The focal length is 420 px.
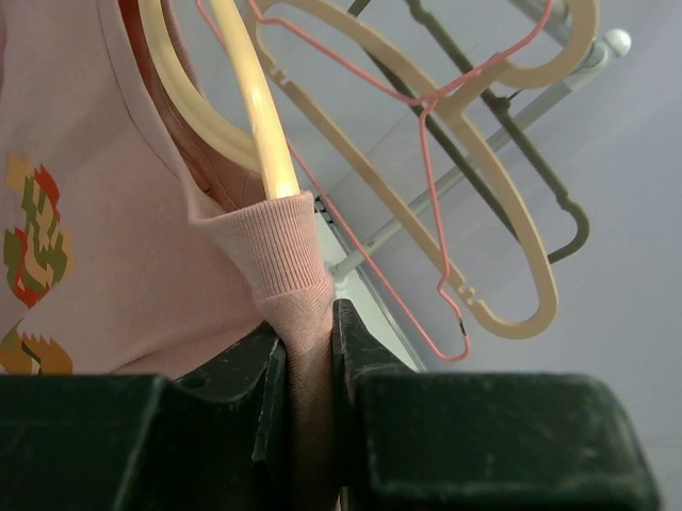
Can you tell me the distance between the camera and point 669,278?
0.601m

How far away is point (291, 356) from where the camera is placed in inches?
4.10

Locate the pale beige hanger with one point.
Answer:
[261, 117]

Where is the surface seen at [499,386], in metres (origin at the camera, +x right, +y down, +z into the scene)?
(0.014, 0.010, 0.034)

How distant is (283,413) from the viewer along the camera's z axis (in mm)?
97

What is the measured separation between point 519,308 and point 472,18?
18.92 inches

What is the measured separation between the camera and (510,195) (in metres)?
0.368

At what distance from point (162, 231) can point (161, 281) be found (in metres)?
0.022

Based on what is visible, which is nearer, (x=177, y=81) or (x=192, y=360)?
(x=177, y=81)

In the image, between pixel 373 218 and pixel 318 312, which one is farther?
pixel 373 218

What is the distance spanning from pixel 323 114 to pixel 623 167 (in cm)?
47.7

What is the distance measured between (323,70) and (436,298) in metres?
0.470

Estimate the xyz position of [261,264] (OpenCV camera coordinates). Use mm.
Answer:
(-18, 1, 103)

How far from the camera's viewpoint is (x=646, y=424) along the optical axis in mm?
656

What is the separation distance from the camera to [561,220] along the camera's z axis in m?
0.671

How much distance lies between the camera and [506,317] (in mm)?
752

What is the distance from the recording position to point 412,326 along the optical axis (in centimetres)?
86.3

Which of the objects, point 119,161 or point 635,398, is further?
point 635,398
